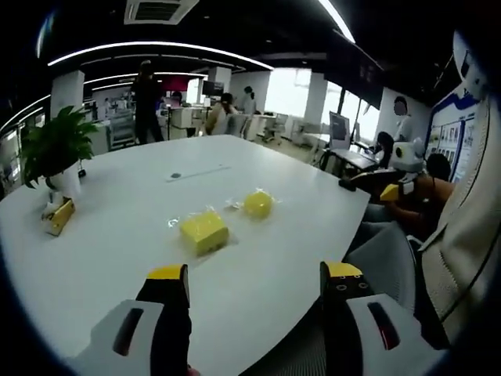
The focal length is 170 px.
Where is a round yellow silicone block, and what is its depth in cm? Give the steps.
Location: (258, 203)
Endpoints: (244, 201), (271, 208)
Size in pixels = sqrt((271 - 244)^2 + (208 - 201)^2) = 28 px
Actual size: about 7.7 cm
Depth = focal length * actual size / size in pixels = 170 * 7.7 / 28 = 46.8 cm
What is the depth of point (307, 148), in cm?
484.0
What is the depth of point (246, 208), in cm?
45.6
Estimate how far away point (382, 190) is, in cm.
30.9
